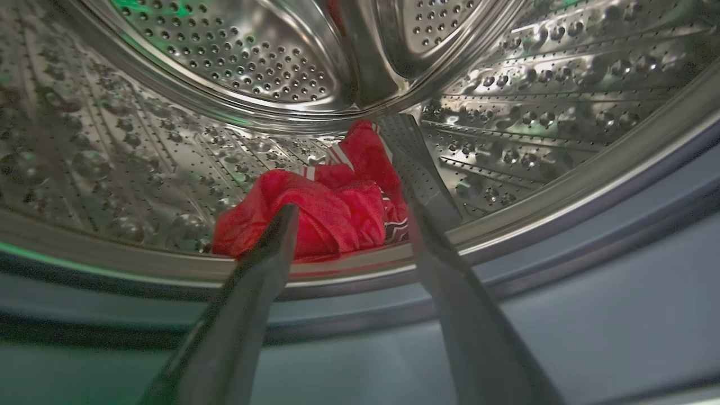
What distance is the surface at 625,227 from the camera at?
about 5.2 in
What distance is the surface at 644,340 from the camera at?
about 4.3 in
What distance is the surface at 388,79 from the camera at?
about 15.5 in
What distance is the surface at 313,287 from the camera at?
about 6.9 in
What distance is the surface at 272,361 from the camera at?
about 5.4 in
What distance is the surface at 660,287 from the camera at?
about 4.4 in
From the camera, how far is the surface at 612,318?
about 4.8 in
